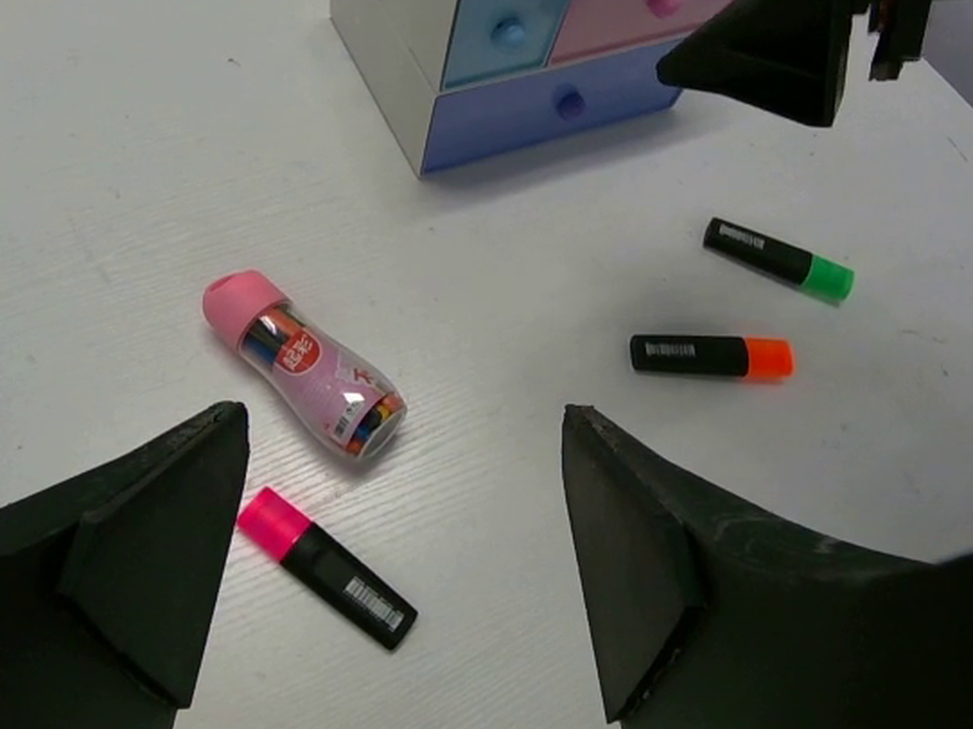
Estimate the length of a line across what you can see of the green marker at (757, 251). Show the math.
Actual span ≈ 10.8 cm
Endpoints: (706, 229), (849, 290)
Apparent span = sqrt((849 - 706)^2 + (290 - 229)^2) = 155 px
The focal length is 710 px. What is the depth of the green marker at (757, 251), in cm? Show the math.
Depth = focal length * actual span / apparent span = 710 * 10.8 / 155 = 49.5 cm
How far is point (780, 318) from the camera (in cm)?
48.7
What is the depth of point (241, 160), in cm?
47.9
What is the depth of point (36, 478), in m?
0.371
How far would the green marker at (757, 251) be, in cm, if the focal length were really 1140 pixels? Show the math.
Depth = focal length * actual span / apparent span = 1140 * 10.8 / 155 = 79.4 cm
